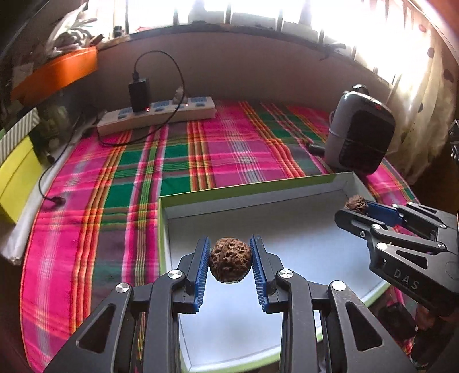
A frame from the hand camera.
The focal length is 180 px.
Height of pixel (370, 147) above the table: 6.3 centimetres
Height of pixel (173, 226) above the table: 0.0 centimetres
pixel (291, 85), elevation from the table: 5.8 centimetres
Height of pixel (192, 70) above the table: 8.0 centimetres
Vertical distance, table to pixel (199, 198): 2.5 centimetres
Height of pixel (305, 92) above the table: 4.5 centimetres
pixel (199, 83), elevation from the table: 4.2 centimetres
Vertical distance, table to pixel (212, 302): 0.0 centimetres
